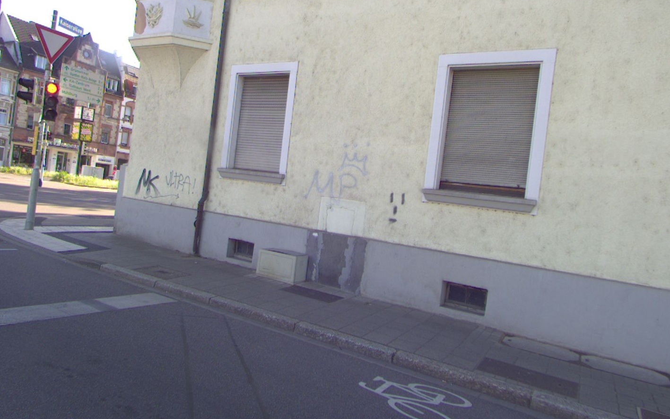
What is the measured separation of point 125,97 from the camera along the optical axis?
65006 mm

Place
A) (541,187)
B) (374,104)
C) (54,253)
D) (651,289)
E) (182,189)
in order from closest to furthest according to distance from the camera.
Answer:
(651,289)
(541,187)
(374,104)
(54,253)
(182,189)

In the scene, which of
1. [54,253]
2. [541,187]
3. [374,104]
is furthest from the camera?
[54,253]

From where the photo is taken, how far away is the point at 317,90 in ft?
25.7

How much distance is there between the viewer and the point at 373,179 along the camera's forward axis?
24.0ft

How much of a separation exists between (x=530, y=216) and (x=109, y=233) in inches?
349

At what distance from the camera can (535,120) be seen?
626 cm

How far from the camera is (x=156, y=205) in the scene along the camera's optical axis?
9574 mm

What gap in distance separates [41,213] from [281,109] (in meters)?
9.80

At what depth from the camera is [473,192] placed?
6786 millimetres

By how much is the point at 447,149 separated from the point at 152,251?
19.0 ft

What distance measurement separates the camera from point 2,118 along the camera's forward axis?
5212 centimetres

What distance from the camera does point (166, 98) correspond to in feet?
31.5

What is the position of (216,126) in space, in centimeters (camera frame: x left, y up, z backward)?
(231, 154, -890)

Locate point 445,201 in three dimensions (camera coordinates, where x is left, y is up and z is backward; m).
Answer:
(-1.56, 0.11, -6.68)

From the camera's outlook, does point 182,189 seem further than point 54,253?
Yes

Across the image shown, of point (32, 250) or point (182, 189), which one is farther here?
point (182, 189)

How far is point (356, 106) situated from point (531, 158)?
8.85 feet

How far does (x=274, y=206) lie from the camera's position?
8.18 m

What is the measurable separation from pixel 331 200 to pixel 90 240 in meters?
5.35

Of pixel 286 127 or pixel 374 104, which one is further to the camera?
pixel 286 127

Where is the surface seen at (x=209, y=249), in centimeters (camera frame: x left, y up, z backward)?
(238, -73, -877)

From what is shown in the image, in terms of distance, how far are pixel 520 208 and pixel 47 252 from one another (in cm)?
773
